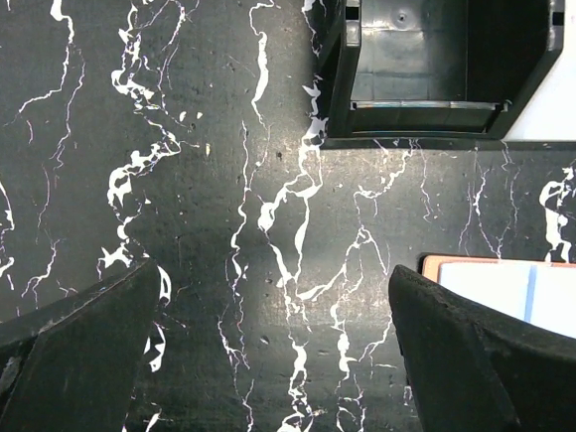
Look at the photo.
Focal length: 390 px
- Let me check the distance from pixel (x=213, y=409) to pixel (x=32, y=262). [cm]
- Just about 16.8 cm.
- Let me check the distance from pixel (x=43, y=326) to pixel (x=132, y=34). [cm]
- Just about 24.4 cm.
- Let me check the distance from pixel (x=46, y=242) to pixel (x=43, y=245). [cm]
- Just about 0.3 cm.
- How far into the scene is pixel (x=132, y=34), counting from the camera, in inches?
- Roughly 10.5 in.
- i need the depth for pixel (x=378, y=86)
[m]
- Looks like 0.281 m.
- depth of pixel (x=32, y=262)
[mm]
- Estimated at 267 mm.
